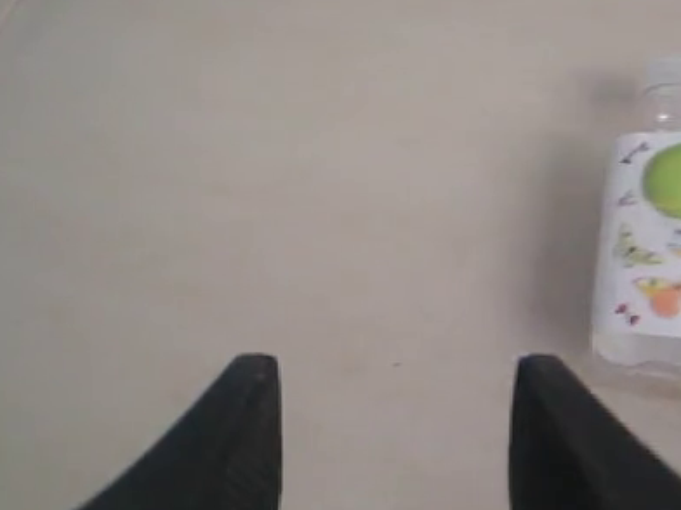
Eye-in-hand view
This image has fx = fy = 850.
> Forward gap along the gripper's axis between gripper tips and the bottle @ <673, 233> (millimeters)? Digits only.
275
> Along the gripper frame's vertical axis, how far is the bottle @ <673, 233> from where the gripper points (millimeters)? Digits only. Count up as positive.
-94
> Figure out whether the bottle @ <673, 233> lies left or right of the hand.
right
